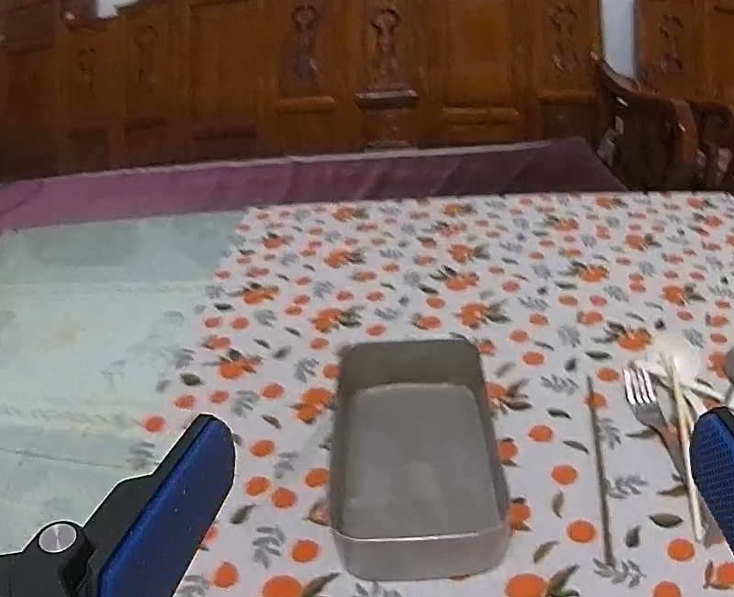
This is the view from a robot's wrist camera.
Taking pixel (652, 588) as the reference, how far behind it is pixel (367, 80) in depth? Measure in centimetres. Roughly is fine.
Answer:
112 cm.
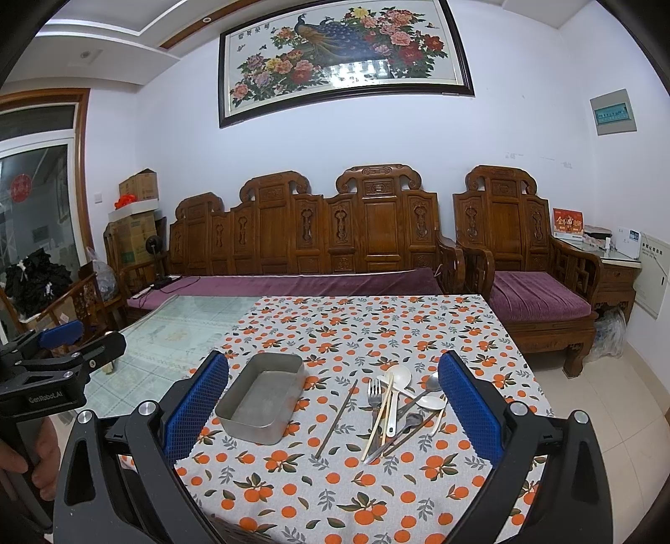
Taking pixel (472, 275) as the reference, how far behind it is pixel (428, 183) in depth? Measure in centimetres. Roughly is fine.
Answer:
35 cm.
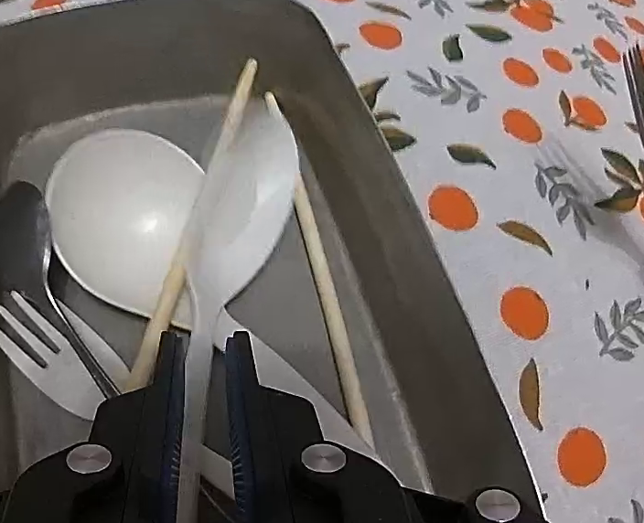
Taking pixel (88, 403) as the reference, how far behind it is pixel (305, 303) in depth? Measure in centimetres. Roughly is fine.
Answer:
3 cm.
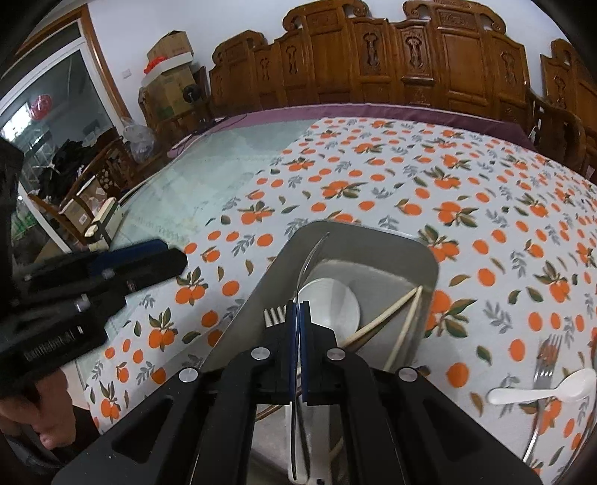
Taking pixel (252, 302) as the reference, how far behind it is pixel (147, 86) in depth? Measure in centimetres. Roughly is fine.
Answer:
104 cm.
